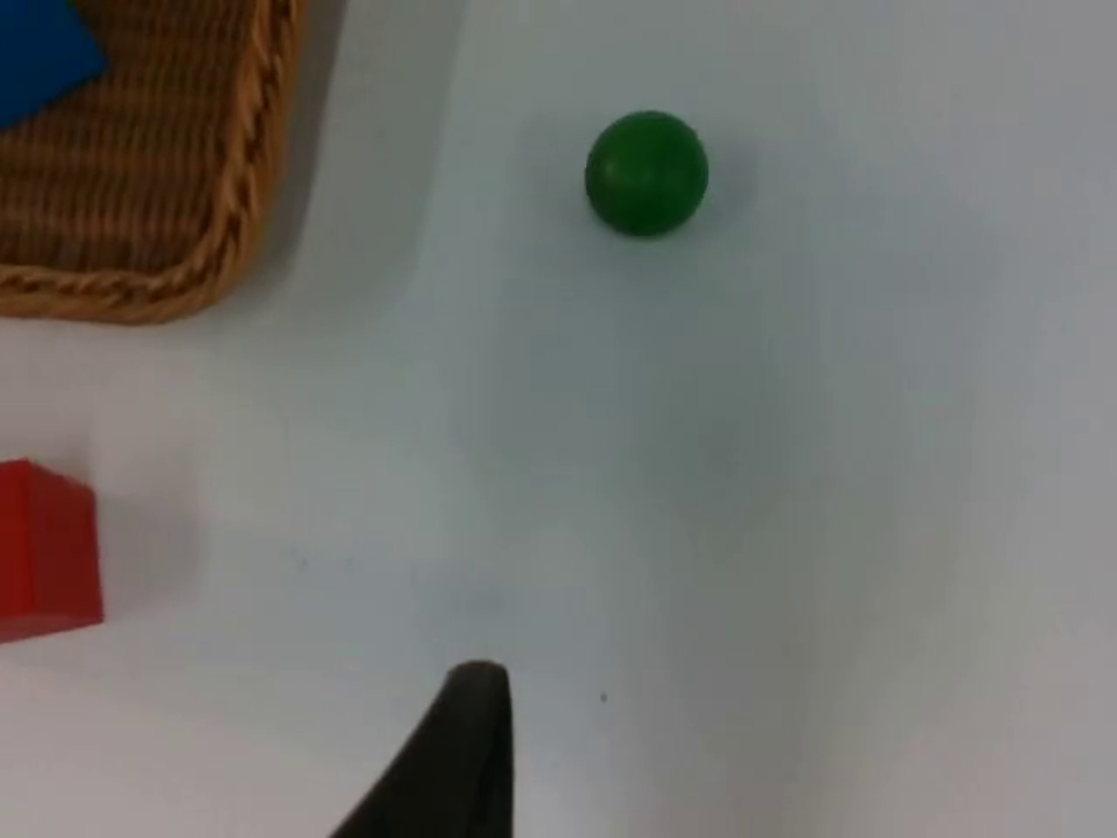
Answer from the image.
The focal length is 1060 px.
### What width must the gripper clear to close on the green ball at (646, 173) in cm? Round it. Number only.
4

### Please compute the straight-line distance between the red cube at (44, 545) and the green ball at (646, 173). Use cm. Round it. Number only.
23

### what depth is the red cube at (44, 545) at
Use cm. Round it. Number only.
34

